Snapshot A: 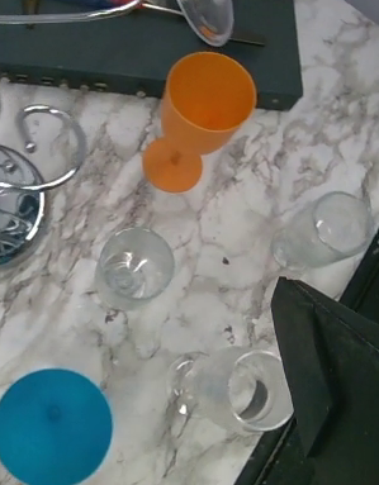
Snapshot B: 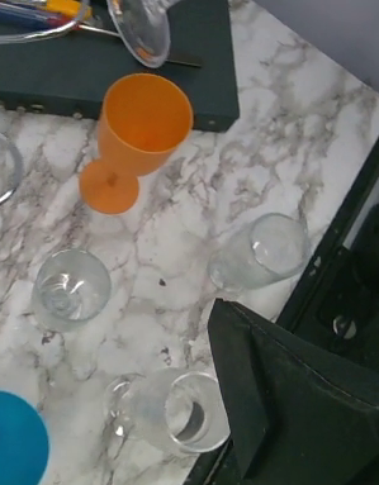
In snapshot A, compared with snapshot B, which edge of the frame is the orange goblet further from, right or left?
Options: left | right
left
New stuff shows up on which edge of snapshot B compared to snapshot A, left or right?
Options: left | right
right
